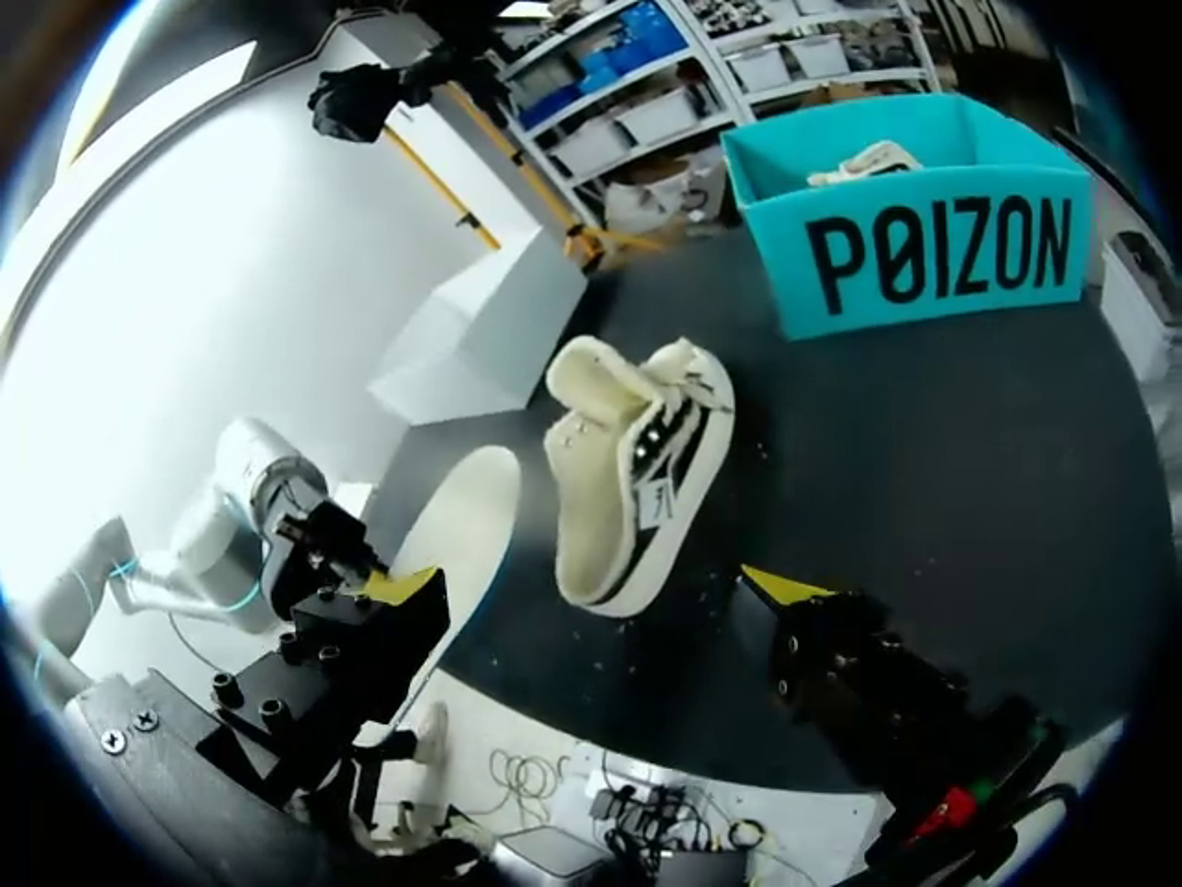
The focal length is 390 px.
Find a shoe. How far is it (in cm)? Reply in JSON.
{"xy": [638, 464], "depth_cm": 27.2}
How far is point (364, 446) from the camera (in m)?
1.45
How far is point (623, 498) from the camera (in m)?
0.27
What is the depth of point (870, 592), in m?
0.20
